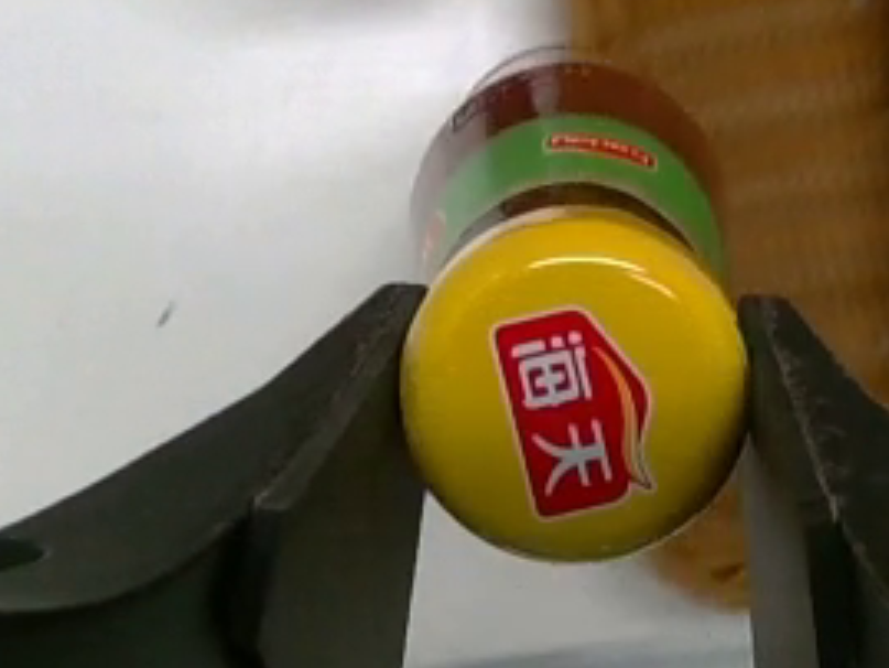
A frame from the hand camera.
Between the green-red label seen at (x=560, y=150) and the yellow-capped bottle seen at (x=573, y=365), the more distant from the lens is the green-red label.
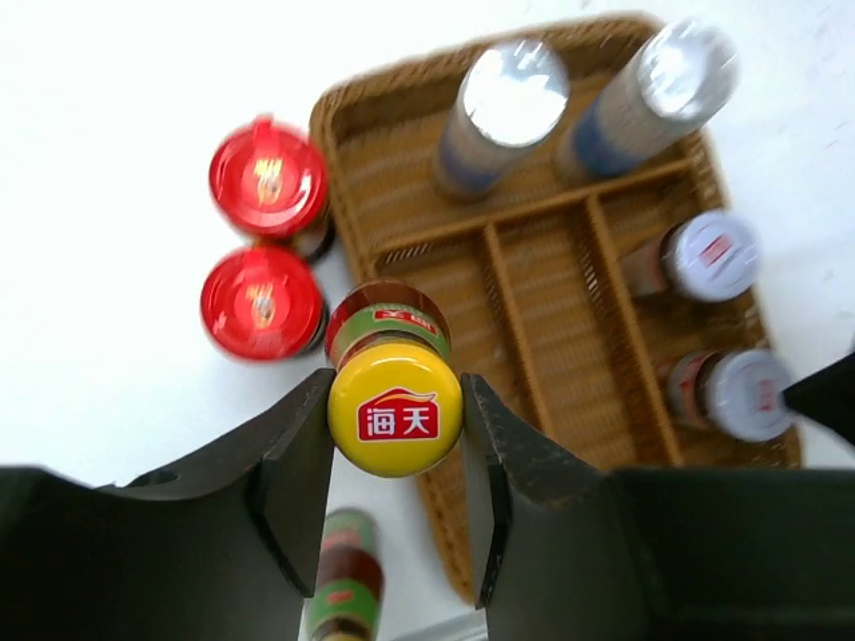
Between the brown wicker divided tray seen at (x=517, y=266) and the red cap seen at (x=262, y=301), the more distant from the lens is the brown wicker divided tray.
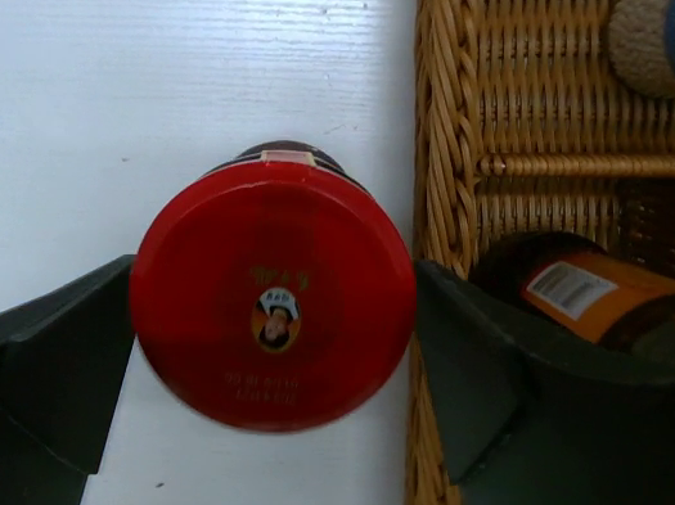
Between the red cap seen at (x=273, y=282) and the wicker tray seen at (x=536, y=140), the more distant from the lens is the wicker tray.
